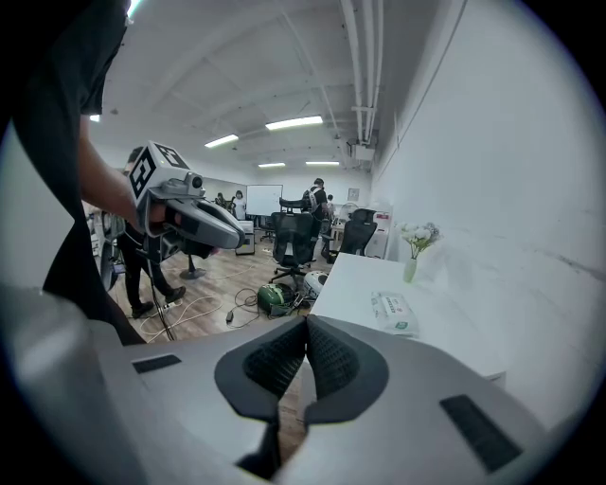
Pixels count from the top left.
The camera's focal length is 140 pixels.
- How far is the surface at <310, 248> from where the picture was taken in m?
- Roughly 2.1 m
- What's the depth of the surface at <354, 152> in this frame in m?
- Roughly 3.9 m
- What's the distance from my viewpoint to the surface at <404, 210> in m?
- Roughly 1.5 m
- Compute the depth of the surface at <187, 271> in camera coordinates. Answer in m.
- Roughly 2.1 m
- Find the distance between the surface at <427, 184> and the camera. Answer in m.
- Roughly 0.9 m
